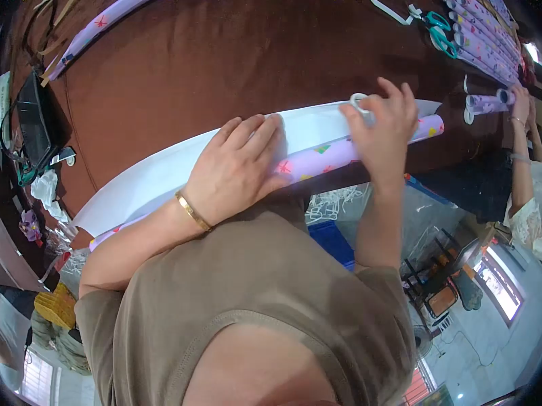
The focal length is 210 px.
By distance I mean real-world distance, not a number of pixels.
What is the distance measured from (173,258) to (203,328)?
0.258 ft

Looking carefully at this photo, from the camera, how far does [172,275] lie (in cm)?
17.4

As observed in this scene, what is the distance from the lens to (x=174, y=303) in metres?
0.16

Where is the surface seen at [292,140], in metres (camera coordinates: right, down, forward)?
(0.030, -0.086, 0.276)

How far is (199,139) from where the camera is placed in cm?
24.7

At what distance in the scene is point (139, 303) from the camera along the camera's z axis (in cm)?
15.3

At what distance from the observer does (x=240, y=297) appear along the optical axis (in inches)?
6.50

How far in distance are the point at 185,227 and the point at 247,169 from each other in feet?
0.30

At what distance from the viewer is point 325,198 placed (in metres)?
1.28

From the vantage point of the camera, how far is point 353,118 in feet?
0.76

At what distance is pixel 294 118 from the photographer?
10.13 inches

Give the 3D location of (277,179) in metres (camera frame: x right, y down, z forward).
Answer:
(0.008, -0.029, 0.258)

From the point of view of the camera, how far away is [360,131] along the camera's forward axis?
231mm

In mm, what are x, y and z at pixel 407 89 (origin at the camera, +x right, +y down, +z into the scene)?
(194, -160, 213)
